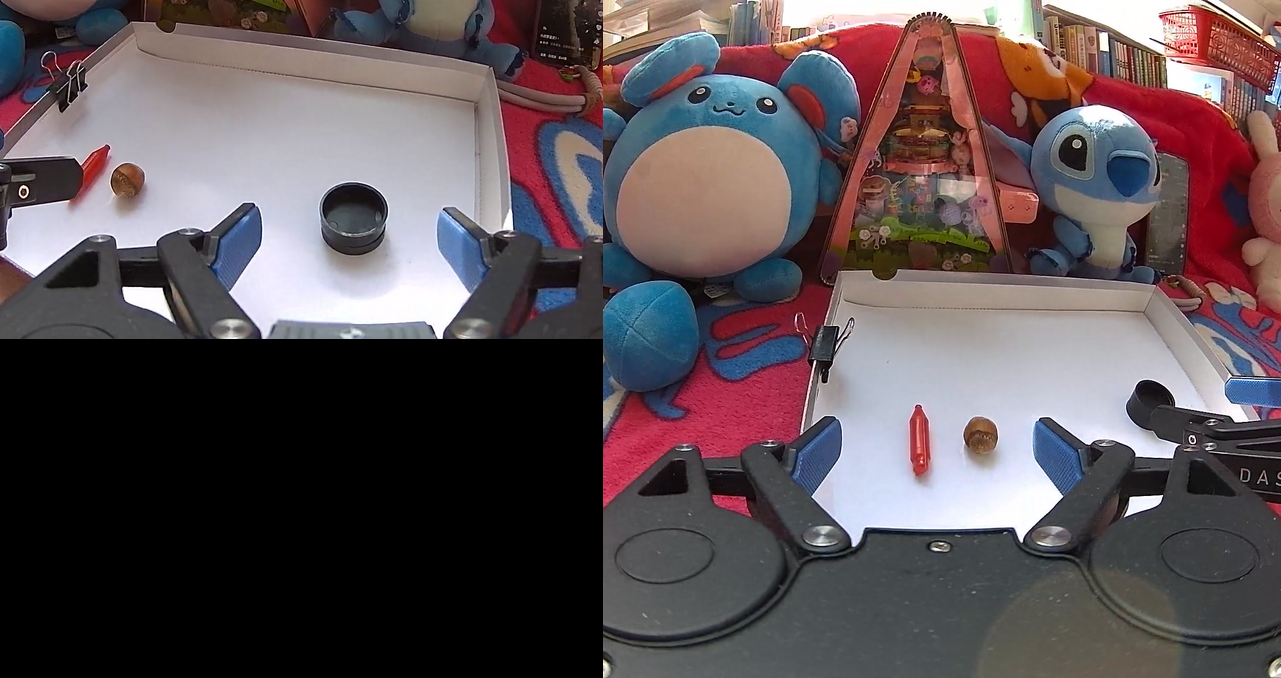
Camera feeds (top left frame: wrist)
Tell me the distance between the red stick near (96, 167) and the black round cap near (353, 211). Roughly is fine. 16 cm.
How wide is the black round cap near (353, 211) where the fingers would close on it? Roughly is fine. 3 cm.
Which is at less depth: the nut near (128, 180) or the box near (303, 70)? The nut.
What depth does the camera see the black round cap near (353, 211) at? Roughly is fine. 21 cm.
The box near (303, 70) is how far from the nut near (128, 180)? Roughly is fine. 15 cm.
